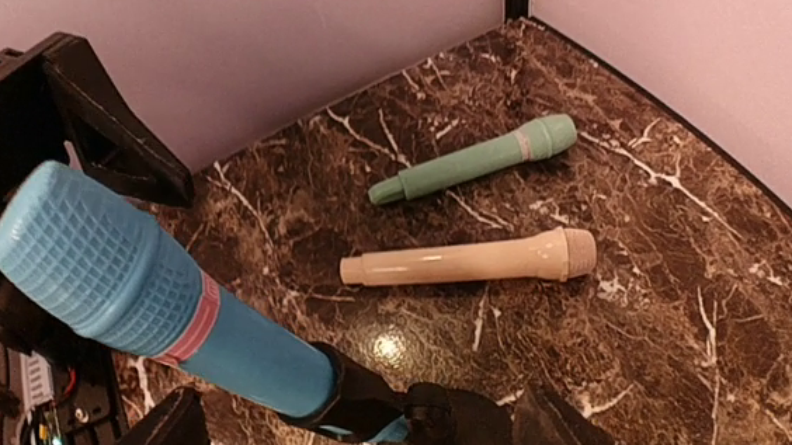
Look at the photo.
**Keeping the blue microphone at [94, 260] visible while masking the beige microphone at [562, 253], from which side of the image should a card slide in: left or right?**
right

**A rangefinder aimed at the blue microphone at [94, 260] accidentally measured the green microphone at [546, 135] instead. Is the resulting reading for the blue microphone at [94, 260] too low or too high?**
too high

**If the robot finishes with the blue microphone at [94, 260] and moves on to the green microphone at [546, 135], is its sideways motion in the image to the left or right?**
right

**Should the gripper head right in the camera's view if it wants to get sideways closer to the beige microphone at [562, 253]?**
yes

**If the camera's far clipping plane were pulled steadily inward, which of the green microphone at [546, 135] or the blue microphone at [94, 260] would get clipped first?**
the green microphone

